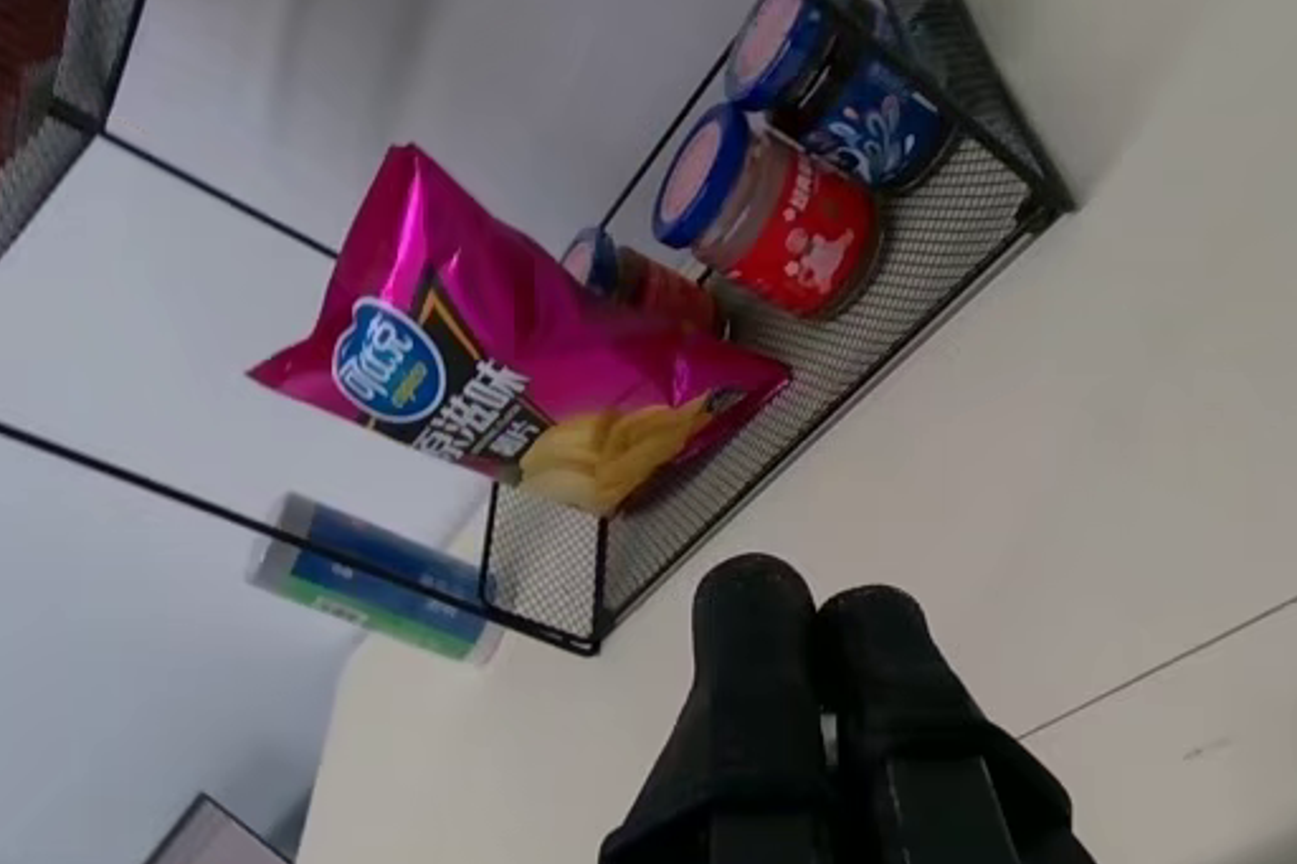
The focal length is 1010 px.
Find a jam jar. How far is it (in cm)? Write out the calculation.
Position in the image: (771, 219)
Endpoints: (672, 159), (868, 270)
Apparent span = sqrt((868 - 672)^2 + (270 - 159)^2) = 225 px
True span: about 9.0 cm
Distance = focal length * true span / apparent span = 1010 * 9.0 / 225 = 40.4 cm
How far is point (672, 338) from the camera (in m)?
0.419
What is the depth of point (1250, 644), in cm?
21.4
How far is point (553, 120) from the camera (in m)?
0.526
